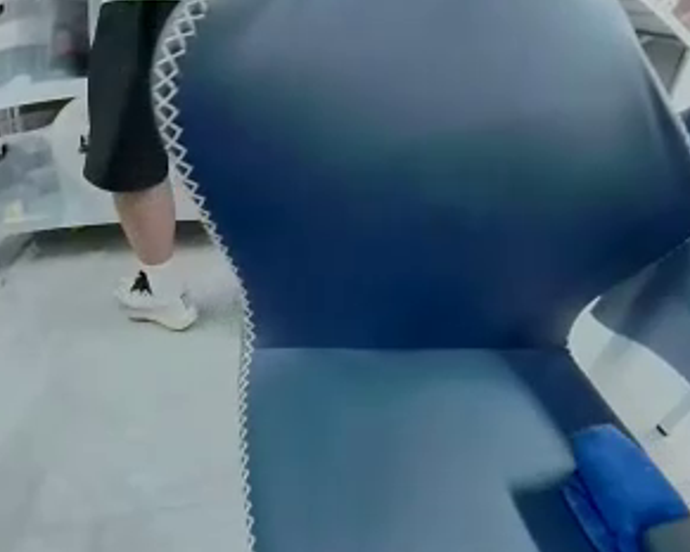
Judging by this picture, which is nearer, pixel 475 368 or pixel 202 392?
pixel 475 368

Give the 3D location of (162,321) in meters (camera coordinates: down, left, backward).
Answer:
(0.102, 0.502, -0.966)

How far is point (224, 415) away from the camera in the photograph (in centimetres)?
73.2

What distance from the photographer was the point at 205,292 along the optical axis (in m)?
1.097

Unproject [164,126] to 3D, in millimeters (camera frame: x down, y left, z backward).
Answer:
(-81, 94, -188)

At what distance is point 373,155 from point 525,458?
0.260 meters

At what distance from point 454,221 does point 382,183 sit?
66 millimetres

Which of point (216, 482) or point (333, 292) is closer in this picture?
point (333, 292)

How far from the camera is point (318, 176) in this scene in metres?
0.245

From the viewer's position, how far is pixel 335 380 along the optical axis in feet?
0.955

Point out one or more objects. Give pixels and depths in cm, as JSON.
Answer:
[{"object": "cloth", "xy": [636, 510], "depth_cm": 13.8}]

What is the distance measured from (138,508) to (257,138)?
2.163 feet

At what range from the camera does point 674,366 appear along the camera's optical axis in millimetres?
337

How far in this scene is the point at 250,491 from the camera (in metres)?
0.209

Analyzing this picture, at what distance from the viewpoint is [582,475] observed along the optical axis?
17.9 centimetres

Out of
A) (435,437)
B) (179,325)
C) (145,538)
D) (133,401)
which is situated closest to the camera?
(435,437)

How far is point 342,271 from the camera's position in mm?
287

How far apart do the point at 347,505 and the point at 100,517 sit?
610 mm
